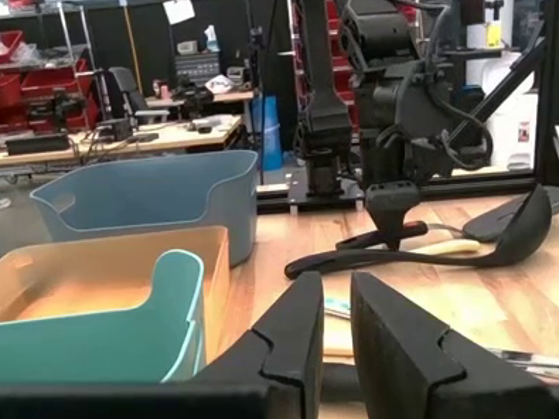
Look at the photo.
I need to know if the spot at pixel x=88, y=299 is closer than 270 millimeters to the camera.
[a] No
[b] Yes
a
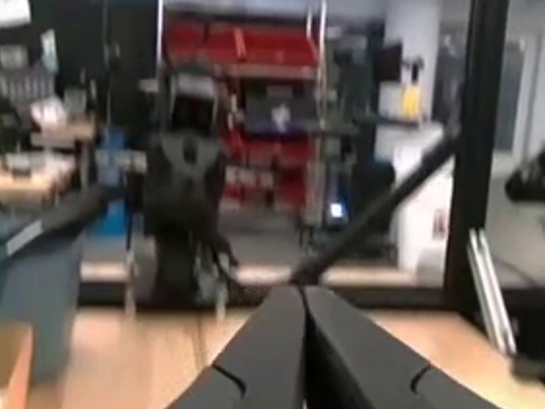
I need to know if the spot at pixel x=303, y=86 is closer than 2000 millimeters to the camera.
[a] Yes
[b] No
b
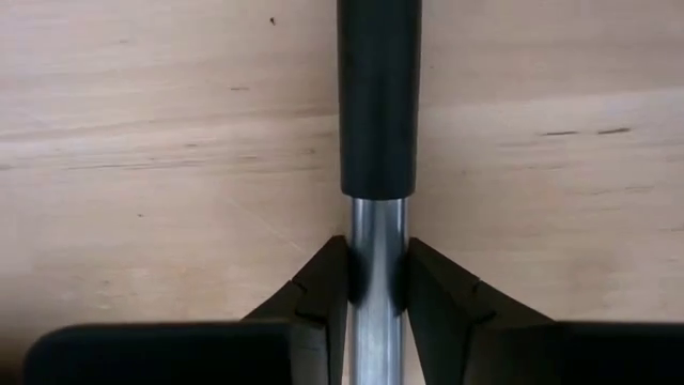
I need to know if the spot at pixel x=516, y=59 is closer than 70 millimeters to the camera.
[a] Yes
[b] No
b
